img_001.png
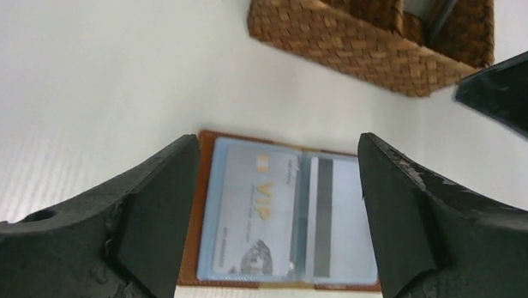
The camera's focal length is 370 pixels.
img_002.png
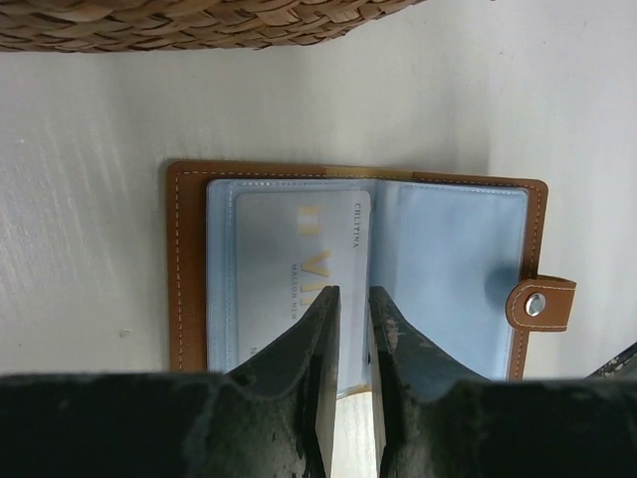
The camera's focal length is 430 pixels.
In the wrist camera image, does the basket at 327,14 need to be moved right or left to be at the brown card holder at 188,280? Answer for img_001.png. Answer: left
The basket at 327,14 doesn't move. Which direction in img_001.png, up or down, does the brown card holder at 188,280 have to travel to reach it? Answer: up
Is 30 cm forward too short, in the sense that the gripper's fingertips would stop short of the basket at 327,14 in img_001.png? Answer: No.
